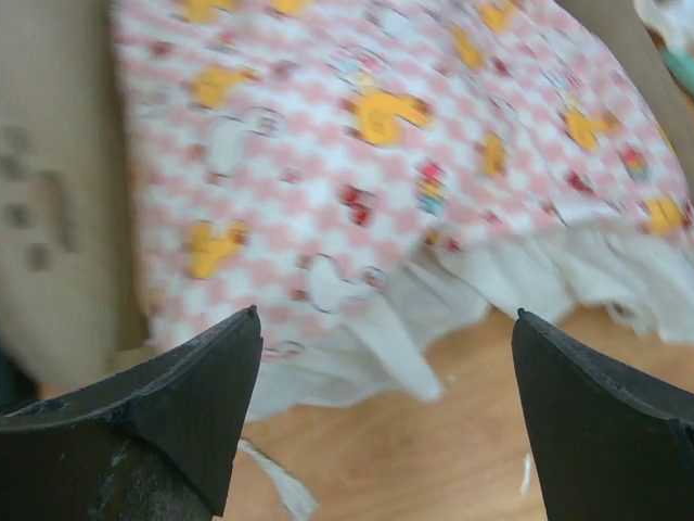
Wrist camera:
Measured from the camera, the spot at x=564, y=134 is 36.4 centimetres away.
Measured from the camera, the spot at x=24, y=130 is 27.2 centimetres away.
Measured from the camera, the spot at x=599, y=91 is 38.4 centimetres away.
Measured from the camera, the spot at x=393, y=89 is 29.3 centimetres away.
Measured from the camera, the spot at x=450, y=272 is 32.9 centimetres away.
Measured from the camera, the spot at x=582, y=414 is 9.1 centimetres away.
